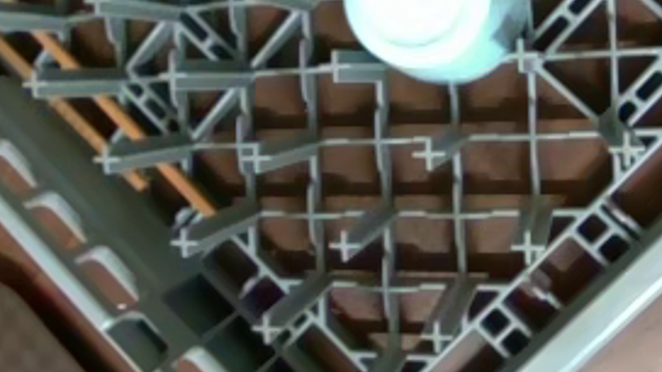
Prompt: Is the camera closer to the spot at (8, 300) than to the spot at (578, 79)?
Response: no

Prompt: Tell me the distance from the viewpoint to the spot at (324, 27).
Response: 409 mm

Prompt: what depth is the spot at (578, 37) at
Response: 375 mm

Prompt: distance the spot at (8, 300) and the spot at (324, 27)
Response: 267 mm

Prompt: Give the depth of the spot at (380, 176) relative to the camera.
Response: 413 mm

